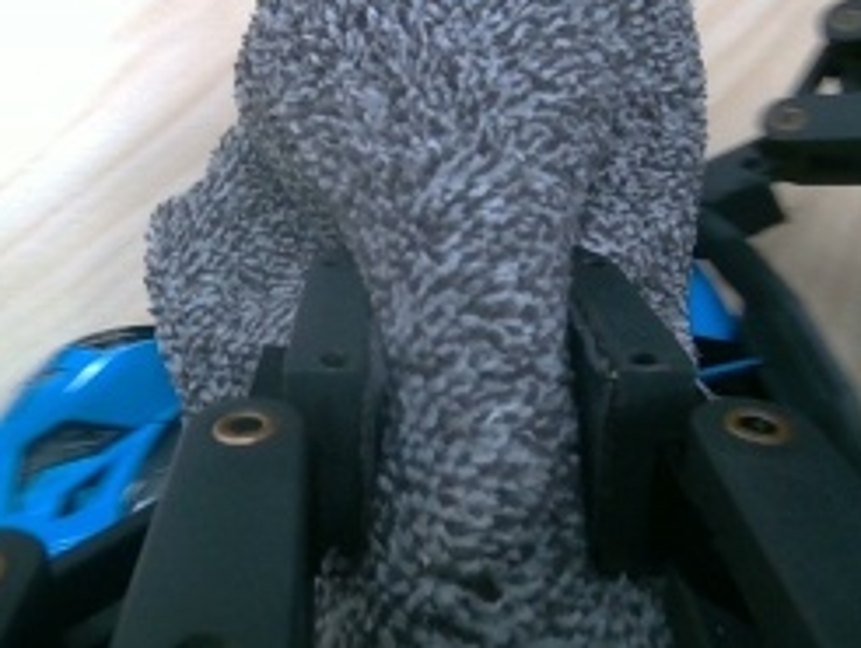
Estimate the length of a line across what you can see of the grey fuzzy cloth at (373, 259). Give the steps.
True size ≈ 8.0 cm
Edge pixels: (148, 259), (687, 259)
Size in pixels = 687 - 148 = 539 px
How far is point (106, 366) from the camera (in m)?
0.127
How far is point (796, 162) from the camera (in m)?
0.144
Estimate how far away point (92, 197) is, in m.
0.174
